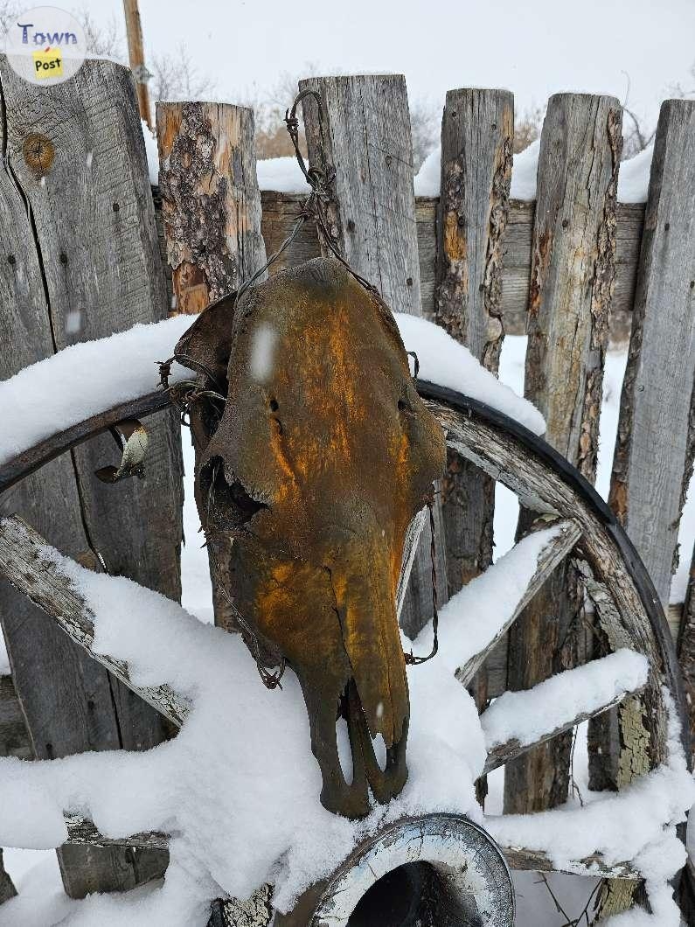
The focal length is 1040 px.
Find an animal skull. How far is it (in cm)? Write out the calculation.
Location: (315, 498)
Edges: (288, 272), (361, 814)
Size in pixels = sqrt((361 - 288)^2 + (814 - 272)^2) = 547 px
True size: about 41.8 cm
Distance = focal length * true size / size in pixels = 1040 * 41.8 / 547 = 79.5 cm
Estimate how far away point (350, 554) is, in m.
0.799
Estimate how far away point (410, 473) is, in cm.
83.7
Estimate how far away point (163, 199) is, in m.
0.994
